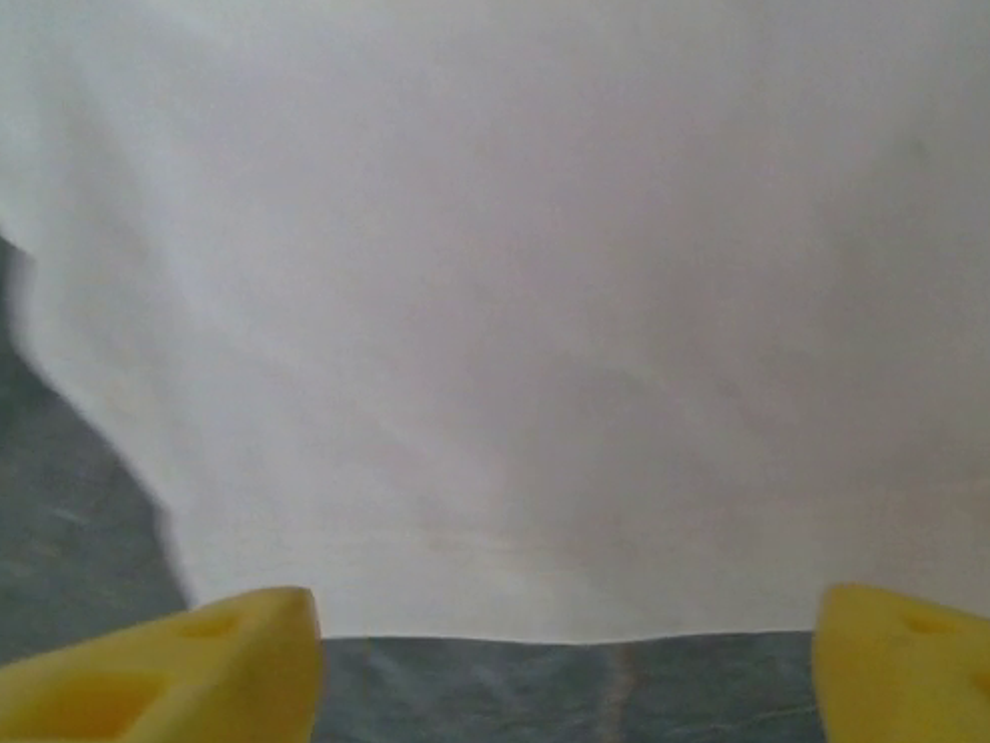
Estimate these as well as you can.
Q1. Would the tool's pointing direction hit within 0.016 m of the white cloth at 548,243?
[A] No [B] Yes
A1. A

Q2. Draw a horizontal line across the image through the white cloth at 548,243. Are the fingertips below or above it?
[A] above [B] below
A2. B

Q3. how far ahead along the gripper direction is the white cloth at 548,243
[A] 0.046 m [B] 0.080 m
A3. A

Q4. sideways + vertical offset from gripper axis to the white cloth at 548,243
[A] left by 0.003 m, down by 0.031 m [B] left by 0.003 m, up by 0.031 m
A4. B

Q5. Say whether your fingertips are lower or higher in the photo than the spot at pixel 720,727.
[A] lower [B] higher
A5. B

